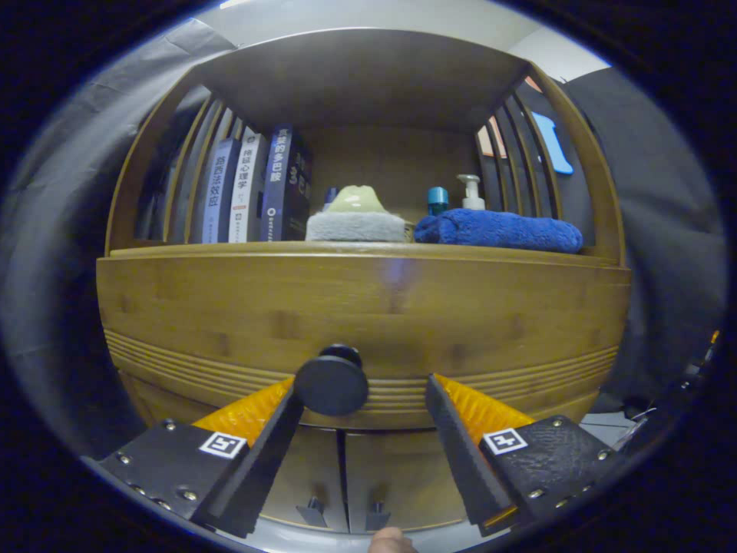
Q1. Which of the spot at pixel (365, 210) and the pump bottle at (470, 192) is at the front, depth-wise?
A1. spot at pixel (365, 210)

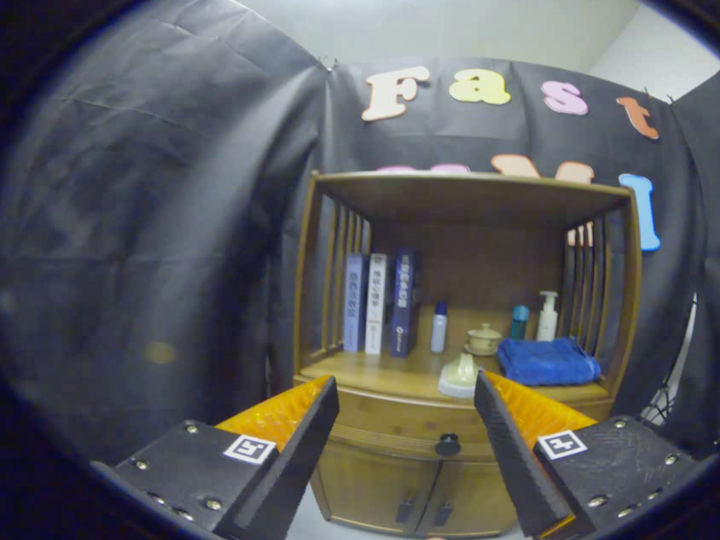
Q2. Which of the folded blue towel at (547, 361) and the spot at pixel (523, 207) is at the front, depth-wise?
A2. folded blue towel at (547, 361)

